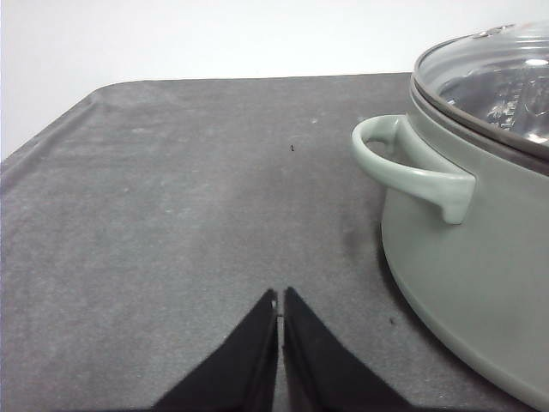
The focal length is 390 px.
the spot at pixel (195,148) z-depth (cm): 48.5
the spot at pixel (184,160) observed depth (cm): 46.1
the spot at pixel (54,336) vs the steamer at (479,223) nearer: steamer at (479,223)
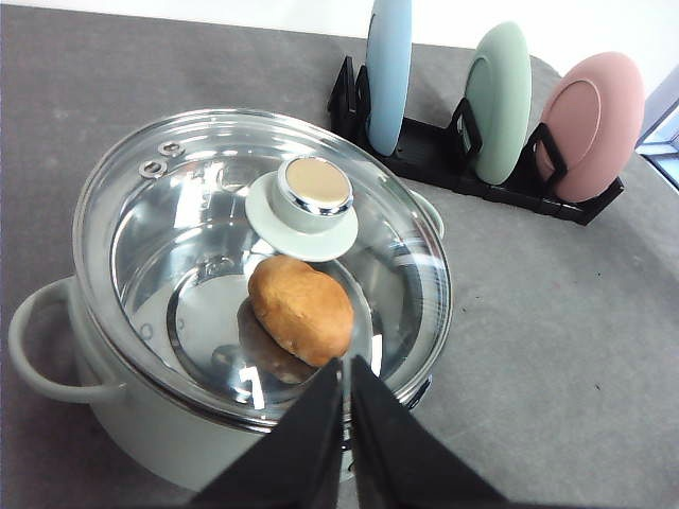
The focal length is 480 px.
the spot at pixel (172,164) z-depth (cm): 33.2
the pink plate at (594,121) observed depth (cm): 61.6
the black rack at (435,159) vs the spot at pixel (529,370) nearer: spot at pixel (529,370)
